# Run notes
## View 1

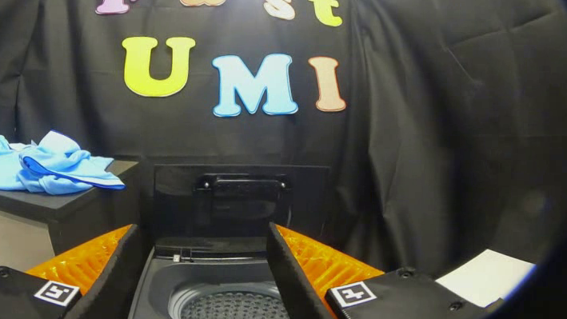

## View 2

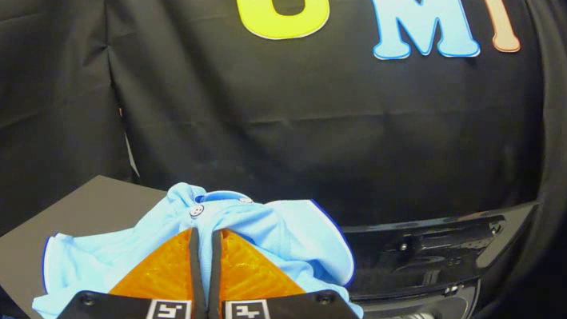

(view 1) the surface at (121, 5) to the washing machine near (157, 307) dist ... 132.2 cm
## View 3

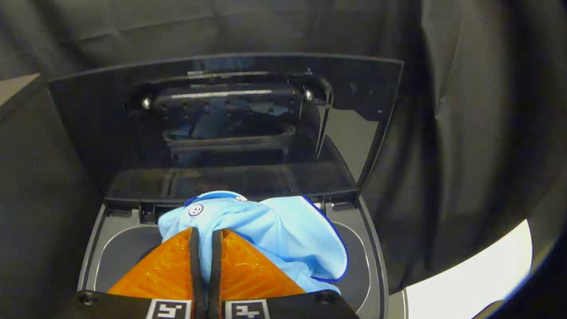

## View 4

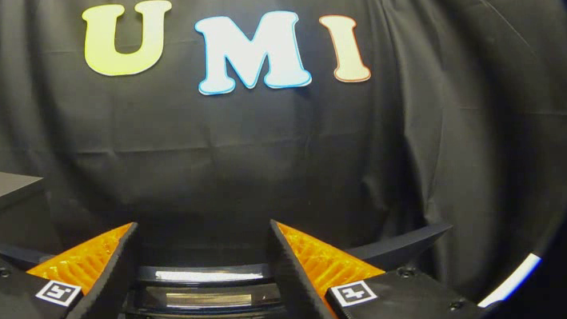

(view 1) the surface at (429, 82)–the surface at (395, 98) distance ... 19.5 cm
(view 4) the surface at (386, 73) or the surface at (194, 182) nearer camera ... the surface at (194, 182)
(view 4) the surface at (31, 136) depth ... 55.2 cm
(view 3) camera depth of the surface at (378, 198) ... 104.6 cm
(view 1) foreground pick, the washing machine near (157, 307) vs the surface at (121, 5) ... the washing machine near (157, 307)
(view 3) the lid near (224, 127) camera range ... 24.6 cm
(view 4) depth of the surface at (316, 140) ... 85.2 cm
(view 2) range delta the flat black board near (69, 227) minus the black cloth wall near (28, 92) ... -19.6 cm
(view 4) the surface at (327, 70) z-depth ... 83.5 cm
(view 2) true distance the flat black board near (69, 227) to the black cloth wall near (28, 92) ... 57.3 cm
